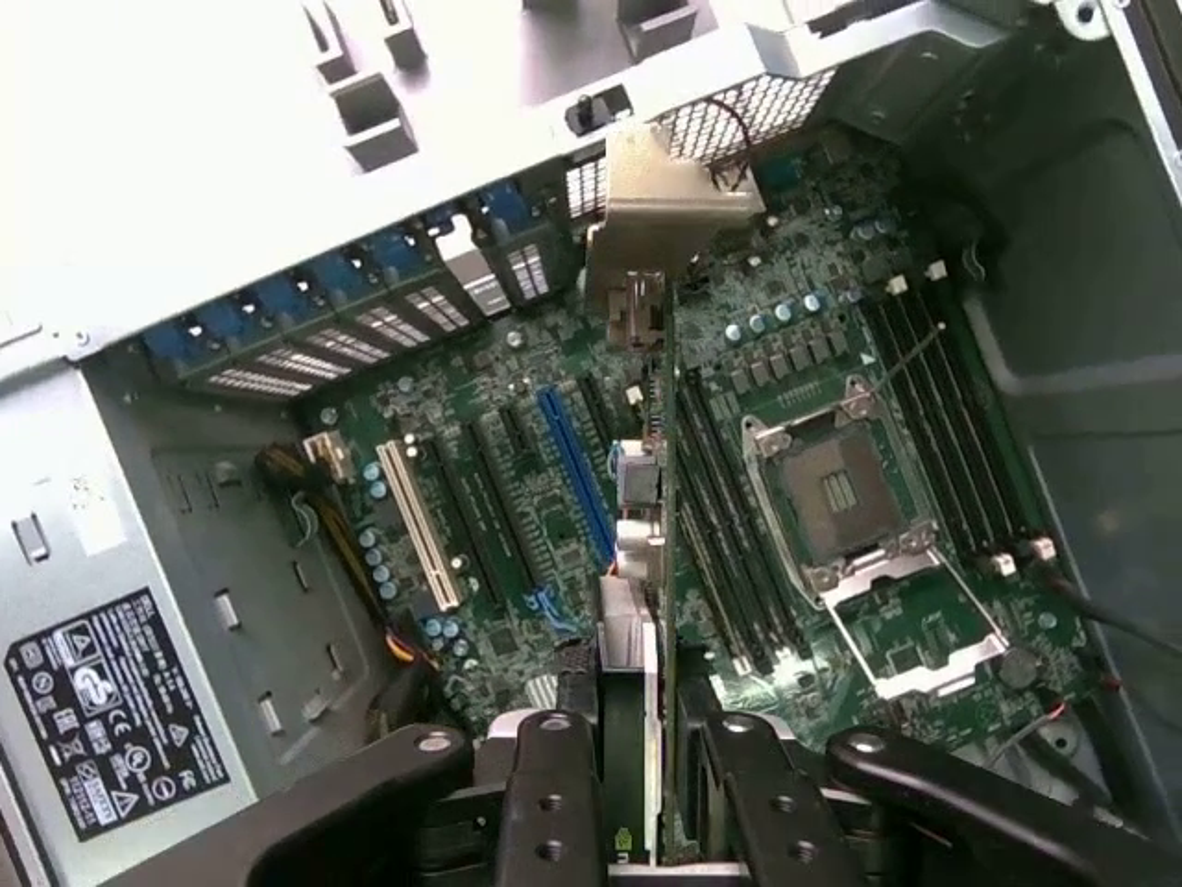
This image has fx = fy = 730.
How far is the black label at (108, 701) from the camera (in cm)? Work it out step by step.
True span ≈ 6.4 cm
Edge pixels: (73, 617), (154, 810)
Span in the image = √((154 − 73)² + (810 − 617)²) = 209 px
Depth = focal length × true span ÷ span in the image = 730 × 6.4 ÷ 209 = 22.4 cm
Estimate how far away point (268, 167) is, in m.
0.379
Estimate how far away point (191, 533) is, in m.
0.243
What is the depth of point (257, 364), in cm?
27.6
